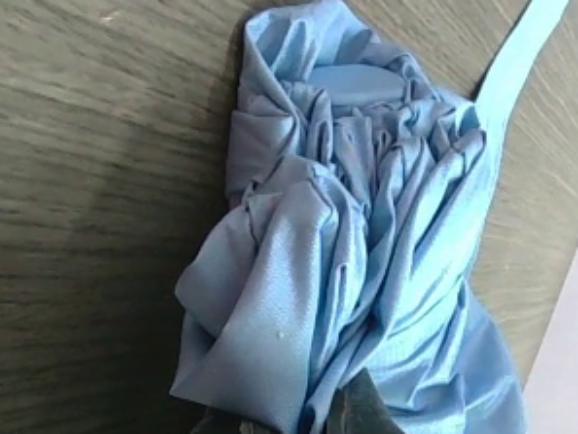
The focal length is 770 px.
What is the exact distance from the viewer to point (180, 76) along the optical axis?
4.94 inches

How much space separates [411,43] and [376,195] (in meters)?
0.08

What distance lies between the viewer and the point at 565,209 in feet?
1.71

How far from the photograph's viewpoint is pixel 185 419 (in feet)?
0.52

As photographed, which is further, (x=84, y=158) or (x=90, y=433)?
(x=90, y=433)

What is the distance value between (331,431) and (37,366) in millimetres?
47

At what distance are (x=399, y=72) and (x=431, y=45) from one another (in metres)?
0.07

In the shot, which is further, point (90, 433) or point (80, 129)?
point (90, 433)

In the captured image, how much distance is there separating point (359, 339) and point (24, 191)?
0.05 m

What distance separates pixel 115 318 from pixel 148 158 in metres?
0.03

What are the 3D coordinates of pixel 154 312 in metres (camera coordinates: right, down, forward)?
(-0.024, 0.017, 0.139)

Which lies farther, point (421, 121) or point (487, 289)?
point (487, 289)

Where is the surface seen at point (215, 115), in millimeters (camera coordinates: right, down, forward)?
(-13, -18, 136)

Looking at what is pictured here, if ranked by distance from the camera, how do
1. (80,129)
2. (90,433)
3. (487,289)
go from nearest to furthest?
(80,129), (90,433), (487,289)

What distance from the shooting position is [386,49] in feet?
0.50

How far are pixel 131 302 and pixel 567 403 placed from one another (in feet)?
2.10

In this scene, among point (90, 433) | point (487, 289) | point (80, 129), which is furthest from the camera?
point (487, 289)

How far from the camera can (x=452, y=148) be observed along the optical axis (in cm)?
13.8

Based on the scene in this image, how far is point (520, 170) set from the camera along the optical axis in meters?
0.36

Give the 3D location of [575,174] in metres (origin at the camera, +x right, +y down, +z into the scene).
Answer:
(0.190, -0.028, 0.502)

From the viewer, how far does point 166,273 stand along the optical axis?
0.14 m

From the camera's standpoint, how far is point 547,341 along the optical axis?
69.5cm

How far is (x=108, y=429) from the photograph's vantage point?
5.40 inches
